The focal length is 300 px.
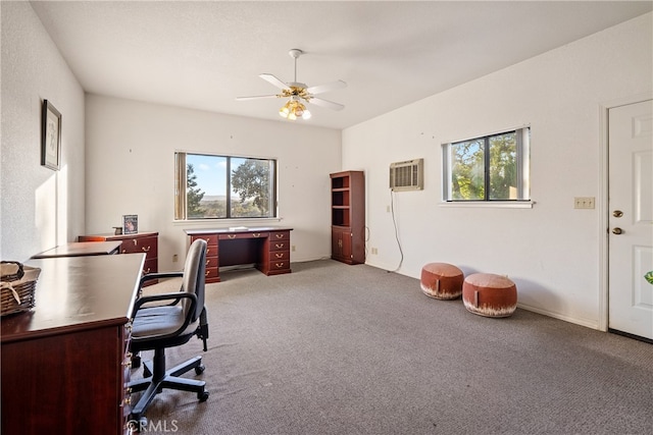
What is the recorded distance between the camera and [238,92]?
4.18 meters

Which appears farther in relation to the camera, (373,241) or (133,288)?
(373,241)

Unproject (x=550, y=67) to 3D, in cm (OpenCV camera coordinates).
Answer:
(233, -156, 309)

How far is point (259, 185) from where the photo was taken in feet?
18.9

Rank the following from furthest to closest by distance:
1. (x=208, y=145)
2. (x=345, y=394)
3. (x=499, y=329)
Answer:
(x=208, y=145), (x=499, y=329), (x=345, y=394)

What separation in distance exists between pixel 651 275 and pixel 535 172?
1838mm

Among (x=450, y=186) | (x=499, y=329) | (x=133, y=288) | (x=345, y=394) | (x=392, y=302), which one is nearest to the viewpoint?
(x=133, y=288)

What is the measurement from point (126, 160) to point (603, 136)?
5908 millimetres

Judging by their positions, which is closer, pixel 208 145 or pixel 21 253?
pixel 21 253

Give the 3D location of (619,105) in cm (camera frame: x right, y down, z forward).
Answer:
(261, -100, 264)

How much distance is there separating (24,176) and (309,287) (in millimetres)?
3111

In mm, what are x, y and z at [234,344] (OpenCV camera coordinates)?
(-779, 1076, 2508)

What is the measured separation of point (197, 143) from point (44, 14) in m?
2.60

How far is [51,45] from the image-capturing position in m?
2.87

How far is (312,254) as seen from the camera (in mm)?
6191

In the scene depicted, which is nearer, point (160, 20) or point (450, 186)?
point (160, 20)

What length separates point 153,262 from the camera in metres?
4.33

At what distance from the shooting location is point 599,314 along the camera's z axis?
109 inches

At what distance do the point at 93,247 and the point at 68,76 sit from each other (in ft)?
6.94

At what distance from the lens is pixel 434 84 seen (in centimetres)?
396

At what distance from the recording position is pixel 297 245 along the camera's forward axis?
6016 millimetres

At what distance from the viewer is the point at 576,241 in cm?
293

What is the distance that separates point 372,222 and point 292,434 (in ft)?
14.4
